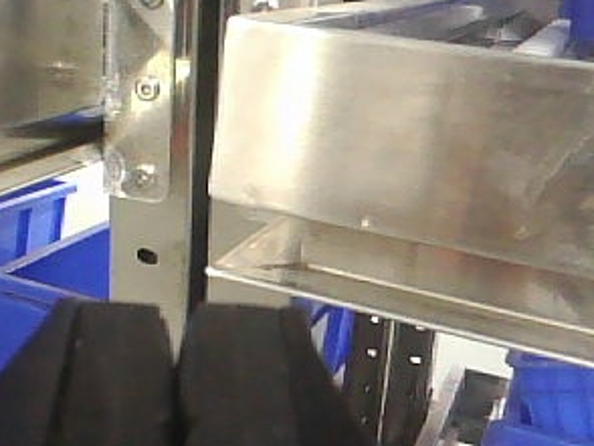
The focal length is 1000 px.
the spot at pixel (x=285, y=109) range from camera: 34.6 cm
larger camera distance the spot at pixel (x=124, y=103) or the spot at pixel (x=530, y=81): the spot at pixel (x=124, y=103)
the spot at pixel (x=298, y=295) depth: 38.2 cm
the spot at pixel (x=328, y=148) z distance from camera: 34.2 cm
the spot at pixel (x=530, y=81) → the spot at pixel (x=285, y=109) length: 7.9 cm
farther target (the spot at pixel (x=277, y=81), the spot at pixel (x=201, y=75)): the spot at pixel (x=201, y=75)
